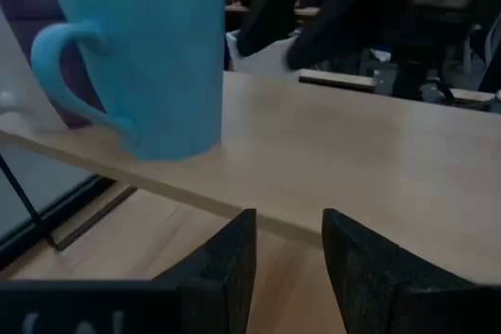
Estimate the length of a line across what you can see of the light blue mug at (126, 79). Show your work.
Real size ≈ 9.3 cm
Edges: (38, 79), (222, 79)
Size in pixels = 222 - 38 = 184 px
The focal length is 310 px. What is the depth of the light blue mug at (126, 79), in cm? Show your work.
Distance = focal length * real size / size in pixels = 310 * 9.3 / 184 = 15.7 cm
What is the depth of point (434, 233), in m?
0.146
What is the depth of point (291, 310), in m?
0.267
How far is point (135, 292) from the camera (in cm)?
3.4
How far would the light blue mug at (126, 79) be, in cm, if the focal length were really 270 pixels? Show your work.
Distance = focal length * real size / size in pixels = 270 * 9.3 / 184 = 13.6 cm
